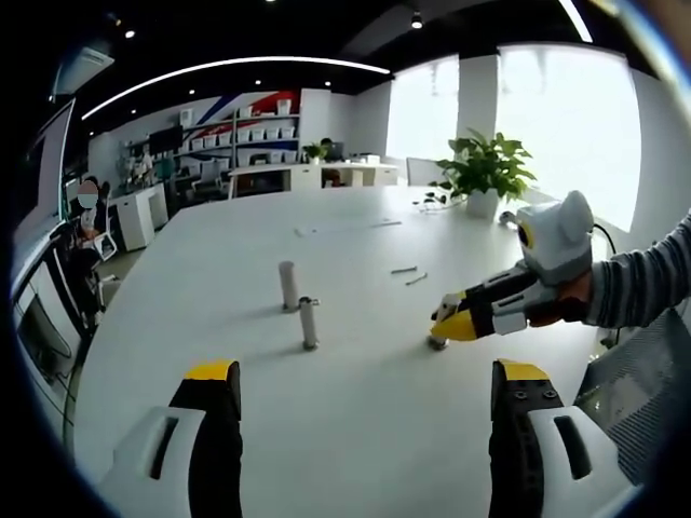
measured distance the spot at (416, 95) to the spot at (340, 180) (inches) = 84
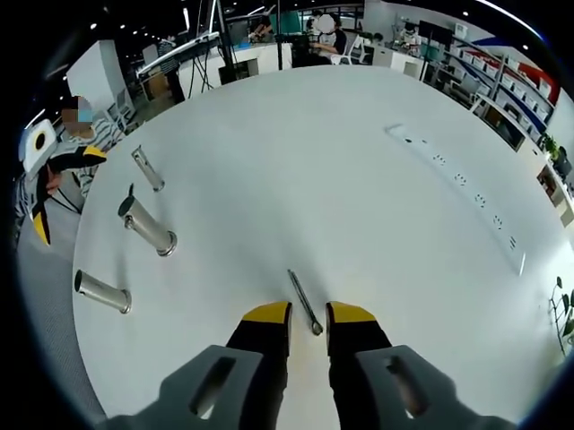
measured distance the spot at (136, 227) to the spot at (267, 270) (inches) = 4
